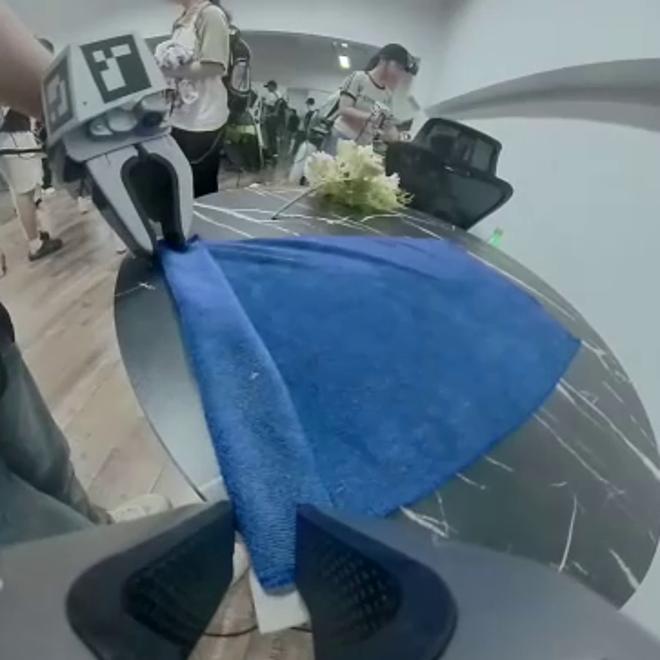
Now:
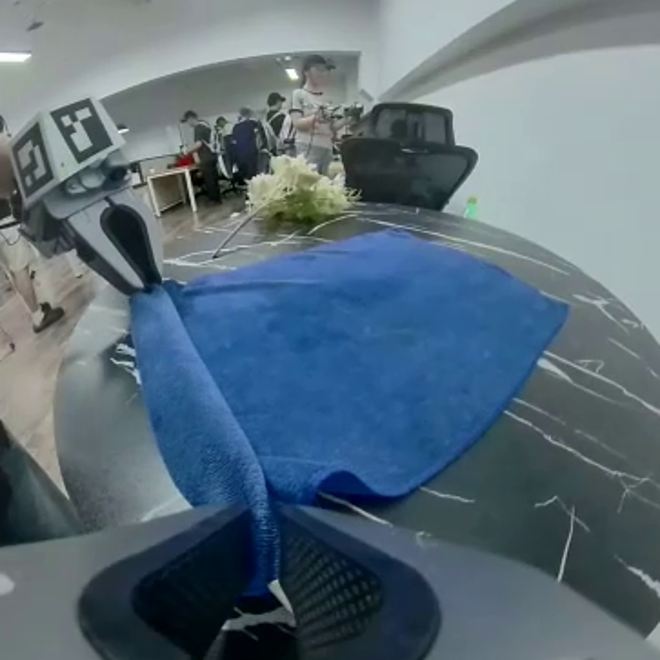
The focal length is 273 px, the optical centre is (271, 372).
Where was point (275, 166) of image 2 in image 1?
[340, 149]
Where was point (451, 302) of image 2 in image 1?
[490, 317]
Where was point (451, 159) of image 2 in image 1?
[487, 187]
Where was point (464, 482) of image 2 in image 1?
[506, 458]
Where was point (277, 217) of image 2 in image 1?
[327, 197]
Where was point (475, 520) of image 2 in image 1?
[515, 488]
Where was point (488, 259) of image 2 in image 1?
[514, 289]
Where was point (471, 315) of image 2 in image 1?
[505, 332]
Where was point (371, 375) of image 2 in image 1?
[436, 359]
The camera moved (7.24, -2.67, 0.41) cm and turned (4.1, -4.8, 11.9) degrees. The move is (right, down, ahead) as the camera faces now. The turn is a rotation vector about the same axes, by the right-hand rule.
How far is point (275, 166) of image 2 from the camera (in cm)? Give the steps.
In image 1: (340, 149)
Lens distortion: too large to triangulate
Estimated depth ≈ 44.0 cm
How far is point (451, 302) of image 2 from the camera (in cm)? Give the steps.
In image 1: (490, 317)
Lens distortion: too large to triangulate
Estimated depth ≈ 24.0 cm
